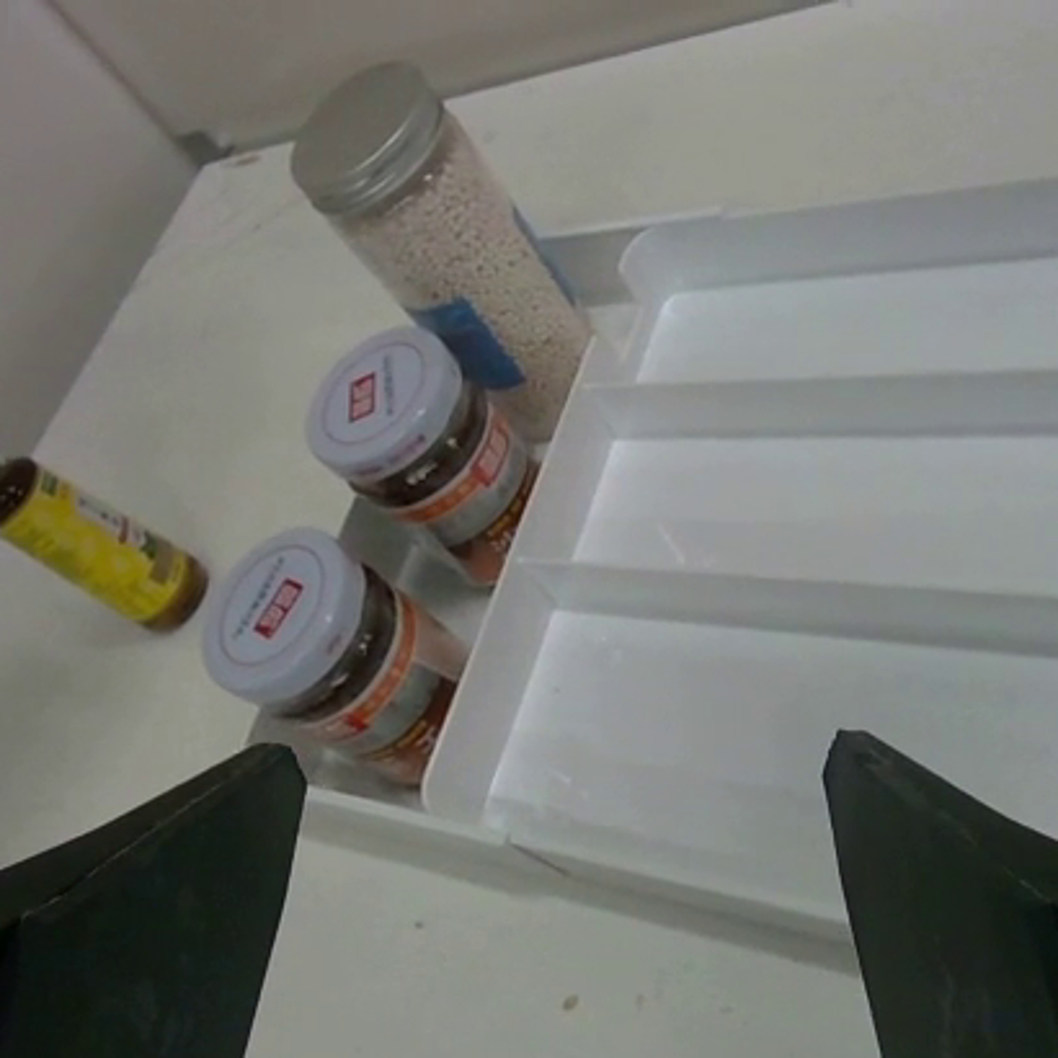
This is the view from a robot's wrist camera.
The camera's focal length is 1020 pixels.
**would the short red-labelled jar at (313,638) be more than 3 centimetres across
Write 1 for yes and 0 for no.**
1

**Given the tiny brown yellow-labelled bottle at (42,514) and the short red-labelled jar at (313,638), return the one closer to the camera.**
The short red-labelled jar.

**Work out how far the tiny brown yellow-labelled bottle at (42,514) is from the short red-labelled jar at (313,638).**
Close to 21.2 centimetres.

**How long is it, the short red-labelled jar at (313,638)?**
Roughly 9.0 centimetres at its longest.

